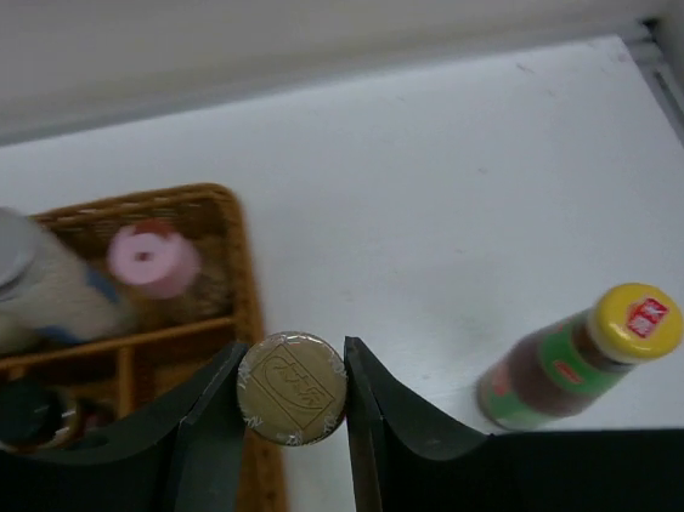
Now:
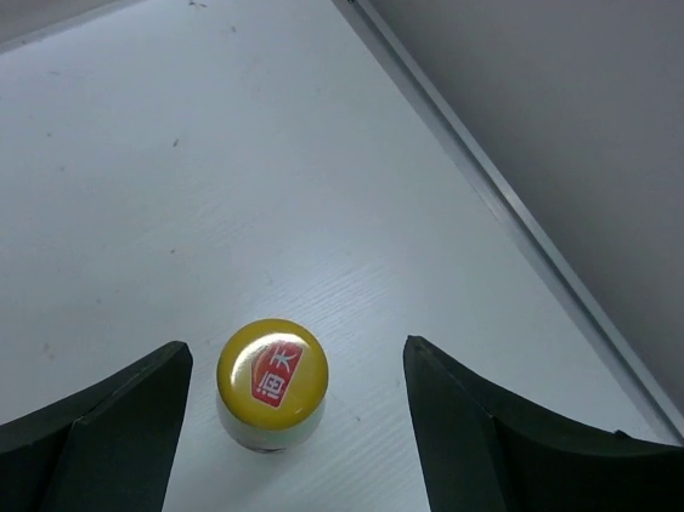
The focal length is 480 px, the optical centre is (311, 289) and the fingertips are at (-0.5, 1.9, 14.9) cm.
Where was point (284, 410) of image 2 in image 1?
[648, 343]
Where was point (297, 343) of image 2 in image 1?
[663, 305]
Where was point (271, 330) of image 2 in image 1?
[642, 292]
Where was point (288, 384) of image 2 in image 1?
[654, 327]
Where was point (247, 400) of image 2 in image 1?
[620, 328]
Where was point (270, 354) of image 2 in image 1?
[642, 306]
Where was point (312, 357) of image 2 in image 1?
[675, 316]
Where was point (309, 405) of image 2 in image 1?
[667, 347]
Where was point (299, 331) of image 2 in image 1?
[665, 298]
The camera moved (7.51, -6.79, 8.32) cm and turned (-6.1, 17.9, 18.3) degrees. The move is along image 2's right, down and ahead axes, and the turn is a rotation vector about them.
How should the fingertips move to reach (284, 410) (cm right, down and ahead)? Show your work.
Match in image 1: (648, 343)
Lens distortion: small
Corrected for the turn = (648, 343) rotated by (6.1, -17.9, -18.3) degrees = (454, 217)
Parallax in y = 217 - 410 = -193 px
Pixels from centre = 217 - 289 = -72 px
Depth = (focal length × move down - pixels from centre × move ahead) / parallax = (480 × (-6.79) - (-72) × 8.32) / (-193) = (-3259.2 - (-599.04)) / (-193) = -2660.16 / (-193) = 13.8 cm
Right of the camera = (x - centre x) × depth / focal length = (284 - 311) × 13.8 / 480 = -0.8 cm
Down from the camera = (y - centre y) × depth / focal length = (410 - 289) × 13.8 / 480 = 3.5 cm
Offset = (right, down, depth) - fingertips = (-0.8, 3.5, 13.8) - (-0.5, 1.9, 14.9) = (-0.3, 1.6, -1.1) cm
Between the fingers? yes
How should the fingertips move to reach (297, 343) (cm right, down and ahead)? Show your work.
Match in image 1: (663, 305)
Lens distortion: small
Corrected for the turn = (663, 305) rotated by (6.1, -17.9, -18.3) degrees = (457, 181)
Parallax in y = 181 - 343 = -162 px
Pixels from centre = 181 - 289 = -108 px
Depth = (focal length × move down - pixels from centre × move ahead) / parallax = (480 × (-6.79) - (-108) × 8.32) / (-162) = (-3259.2 - (-898.56)) / (-162) = -2360.64 / (-162) = 14.6 cm
Right of the camera = (x - centre x) × depth / focal length = (297 - 311) × 14.6 / 480 = -0.4 cm
Down from the camera = (y - centre y) × depth / focal length = (343 - 289) × 14.6 / 480 = 1.6 cm
Offset = (right, down, depth) - fingertips = (-0.4, 1.6, 14.6) - (-0.5, 1.9, 14.9) = (0.1, -0.3, -0.3) cm
Between the fingers? yes
